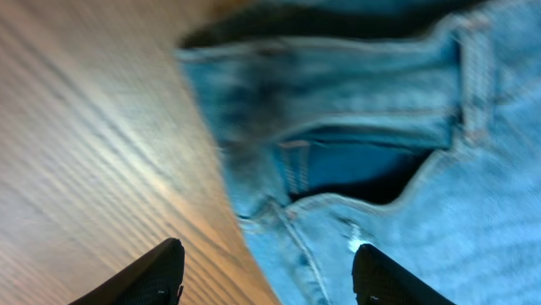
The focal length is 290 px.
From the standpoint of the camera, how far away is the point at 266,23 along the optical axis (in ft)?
0.422

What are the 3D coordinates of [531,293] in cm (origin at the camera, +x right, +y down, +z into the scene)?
(21.3, 11.5, 23.3)

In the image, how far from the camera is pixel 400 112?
149 mm

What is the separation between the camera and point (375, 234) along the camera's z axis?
18.6 cm

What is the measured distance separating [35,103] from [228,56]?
9.9cm

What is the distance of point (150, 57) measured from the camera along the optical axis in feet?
0.437

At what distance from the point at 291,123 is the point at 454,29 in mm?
87

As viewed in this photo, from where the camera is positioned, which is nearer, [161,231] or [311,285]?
[161,231]

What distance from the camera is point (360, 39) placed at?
5.23 inches

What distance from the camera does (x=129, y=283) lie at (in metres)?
0.063

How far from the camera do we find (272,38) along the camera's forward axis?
131 mm

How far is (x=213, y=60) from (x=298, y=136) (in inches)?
2.24

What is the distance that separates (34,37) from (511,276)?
1.116ft

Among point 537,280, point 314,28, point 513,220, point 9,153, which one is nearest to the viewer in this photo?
point 314,28

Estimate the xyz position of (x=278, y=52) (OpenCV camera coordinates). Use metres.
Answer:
(0.004, -0.046, 0.133)

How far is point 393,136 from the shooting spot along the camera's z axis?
6.16 inches

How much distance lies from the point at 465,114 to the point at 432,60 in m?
0.038

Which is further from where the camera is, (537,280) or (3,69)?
(537,280)

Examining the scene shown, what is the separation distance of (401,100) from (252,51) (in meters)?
0.079

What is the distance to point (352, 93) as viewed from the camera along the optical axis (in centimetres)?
14.3

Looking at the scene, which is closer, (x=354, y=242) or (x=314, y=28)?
(x=314, y=28)

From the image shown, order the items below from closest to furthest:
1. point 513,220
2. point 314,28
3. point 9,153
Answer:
point 314,28 < point 9,153 < point 513,220

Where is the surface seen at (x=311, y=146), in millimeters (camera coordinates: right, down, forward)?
(22, -3, 157)
